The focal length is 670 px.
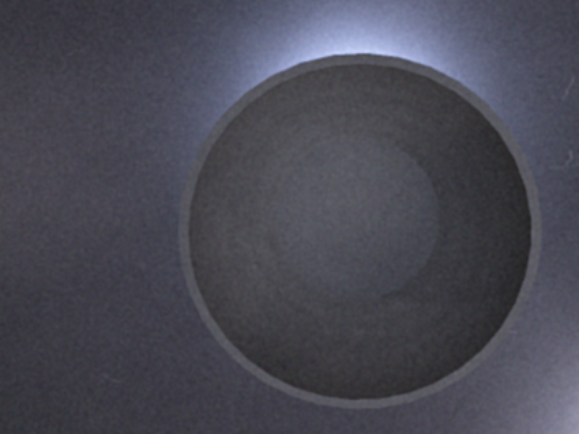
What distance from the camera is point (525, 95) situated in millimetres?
227

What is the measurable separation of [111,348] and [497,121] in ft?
0.535

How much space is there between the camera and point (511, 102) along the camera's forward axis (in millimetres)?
228

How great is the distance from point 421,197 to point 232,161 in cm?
6.7

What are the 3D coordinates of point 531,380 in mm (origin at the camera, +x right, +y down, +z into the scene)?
(90, 61, 243)

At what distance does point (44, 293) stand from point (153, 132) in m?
0.074

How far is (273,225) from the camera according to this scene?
23.8cm

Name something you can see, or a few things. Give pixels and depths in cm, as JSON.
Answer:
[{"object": "bowl", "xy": [360, 230], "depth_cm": 23.6}]

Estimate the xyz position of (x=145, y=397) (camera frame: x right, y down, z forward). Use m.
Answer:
(-0.055, 0.069, 0.258)

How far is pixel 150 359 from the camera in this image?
256 mm

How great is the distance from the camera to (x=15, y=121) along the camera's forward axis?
0.246m

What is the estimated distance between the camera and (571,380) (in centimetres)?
24.2

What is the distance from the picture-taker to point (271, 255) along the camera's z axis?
23.7cm

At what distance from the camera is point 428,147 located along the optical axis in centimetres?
22.4
